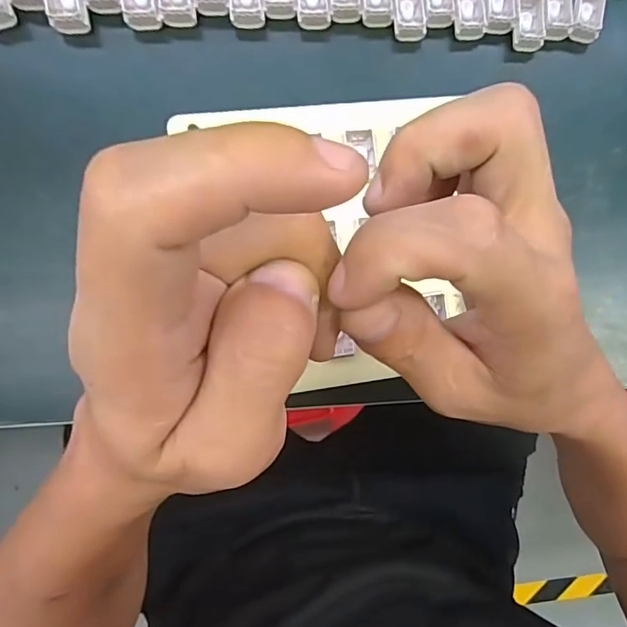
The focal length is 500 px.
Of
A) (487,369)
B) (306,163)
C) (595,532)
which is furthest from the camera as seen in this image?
(595,532)

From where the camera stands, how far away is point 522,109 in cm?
12.5

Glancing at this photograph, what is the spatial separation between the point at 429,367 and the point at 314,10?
300mm

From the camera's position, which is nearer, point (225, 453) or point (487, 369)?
point (225, 453)

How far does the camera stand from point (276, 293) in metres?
0.126

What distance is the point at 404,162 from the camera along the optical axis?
13.6cm

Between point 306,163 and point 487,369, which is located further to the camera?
point 487,369

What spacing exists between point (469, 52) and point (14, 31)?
0.301m

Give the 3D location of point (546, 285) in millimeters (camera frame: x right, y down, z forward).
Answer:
(64, -8, 129)

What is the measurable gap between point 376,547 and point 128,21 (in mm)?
391

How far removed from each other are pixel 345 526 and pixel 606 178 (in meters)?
0.334

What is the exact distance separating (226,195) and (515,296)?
0.255ft

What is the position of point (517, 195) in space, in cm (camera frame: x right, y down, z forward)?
(5.8, -3.3, 13.6)

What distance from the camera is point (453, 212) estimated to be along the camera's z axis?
0.382 feet

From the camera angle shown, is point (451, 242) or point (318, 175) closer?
point (318, 175)

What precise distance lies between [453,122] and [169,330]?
8.7 centimetres

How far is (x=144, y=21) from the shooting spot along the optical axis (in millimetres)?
360

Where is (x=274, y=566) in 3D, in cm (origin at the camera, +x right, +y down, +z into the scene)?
(-2.6, 17.7, 34.6)

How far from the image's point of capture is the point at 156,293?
4.18 inches

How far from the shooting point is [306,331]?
0.129 metres

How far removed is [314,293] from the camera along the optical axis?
0.135m

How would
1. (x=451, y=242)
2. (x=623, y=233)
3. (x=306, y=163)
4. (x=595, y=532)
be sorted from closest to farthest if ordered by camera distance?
1. (x=306, y=163)
2. (x=451, y=242)
3. (x=595, y=532)
4. (x=623, y=233)

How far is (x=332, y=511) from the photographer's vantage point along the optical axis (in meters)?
0.396
